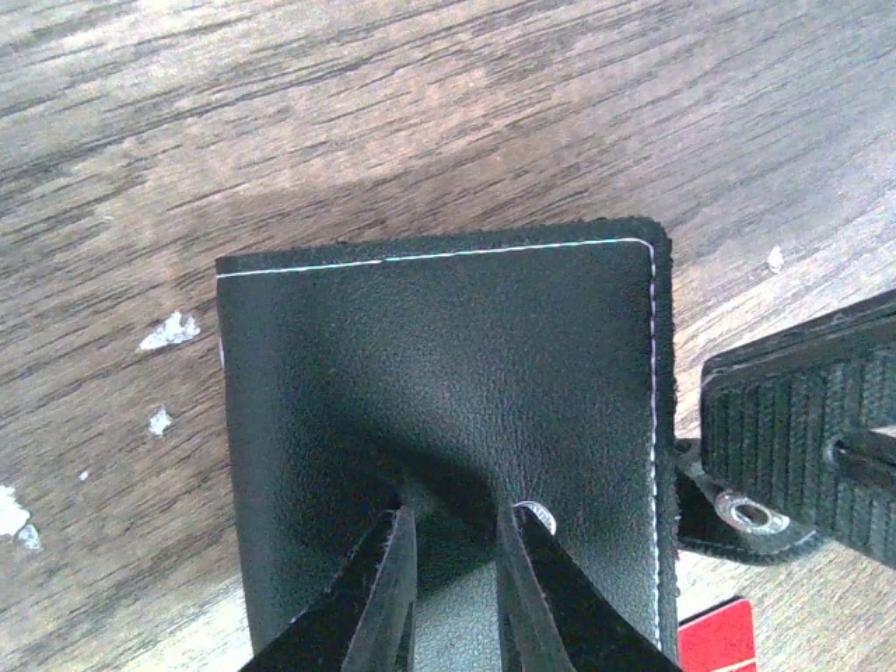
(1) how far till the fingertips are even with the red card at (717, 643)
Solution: The red card at (717, 643) is 26 millimeters ahead.
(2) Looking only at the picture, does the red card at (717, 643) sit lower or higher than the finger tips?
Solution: The red card at (717, 643) is lower in the picture.
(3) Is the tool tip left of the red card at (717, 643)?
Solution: Yes
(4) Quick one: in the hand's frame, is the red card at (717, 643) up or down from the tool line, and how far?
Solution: Move the gripper 63 millimeters down.
